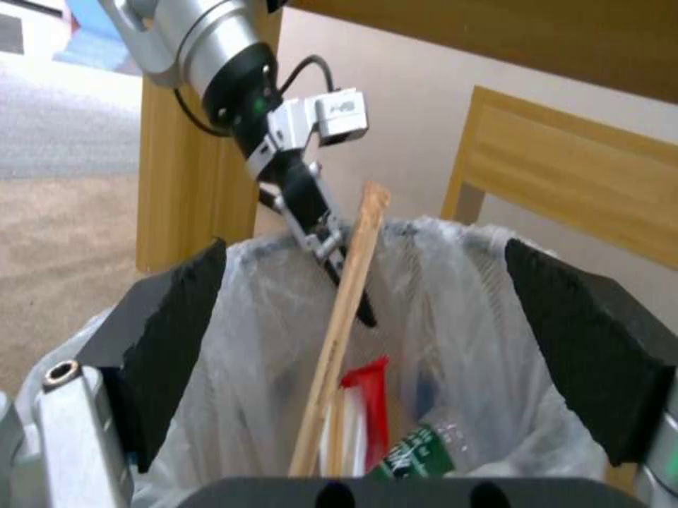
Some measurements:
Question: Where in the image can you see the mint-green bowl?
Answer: Not in the image.

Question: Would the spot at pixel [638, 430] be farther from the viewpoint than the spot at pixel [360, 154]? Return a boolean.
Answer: False

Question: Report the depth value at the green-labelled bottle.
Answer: 23.1 cm.

